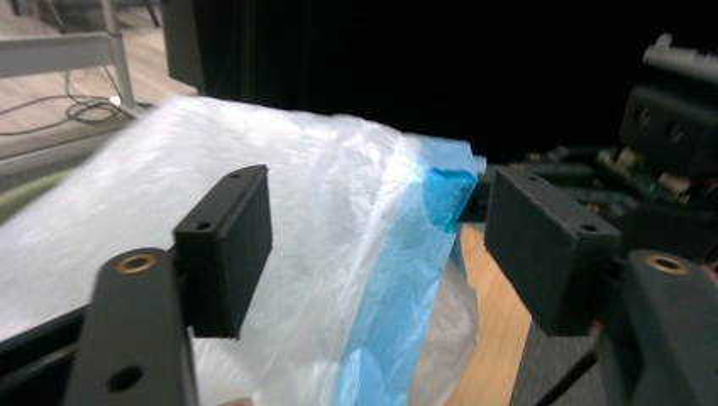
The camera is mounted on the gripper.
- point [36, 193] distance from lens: 0.20m
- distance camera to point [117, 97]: 1.96m
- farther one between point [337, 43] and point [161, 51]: Point [161, 51]
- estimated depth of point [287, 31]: 1.53m
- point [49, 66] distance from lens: 1.56m
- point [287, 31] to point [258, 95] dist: 0.31m
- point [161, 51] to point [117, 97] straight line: 0.92m
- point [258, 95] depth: 1.65m
